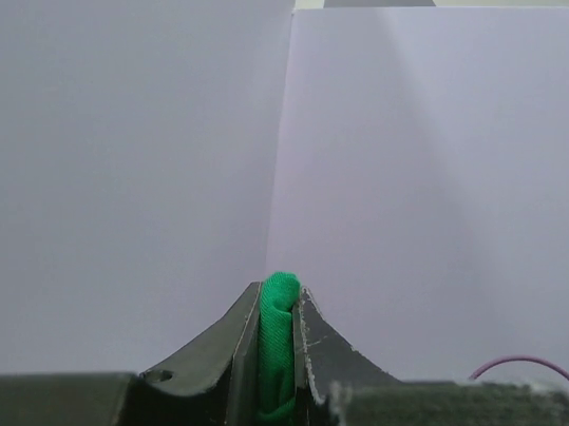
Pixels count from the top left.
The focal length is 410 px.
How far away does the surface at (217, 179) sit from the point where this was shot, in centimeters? 82.7 centimeters
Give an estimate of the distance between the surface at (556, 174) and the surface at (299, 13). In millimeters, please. 605 millimeters
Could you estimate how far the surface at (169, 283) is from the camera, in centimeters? 77.5 centimeters
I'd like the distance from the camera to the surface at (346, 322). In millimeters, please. 952 millimeters
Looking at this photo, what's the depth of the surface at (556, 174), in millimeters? 673 millimeters
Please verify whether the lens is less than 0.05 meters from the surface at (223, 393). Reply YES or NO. NO
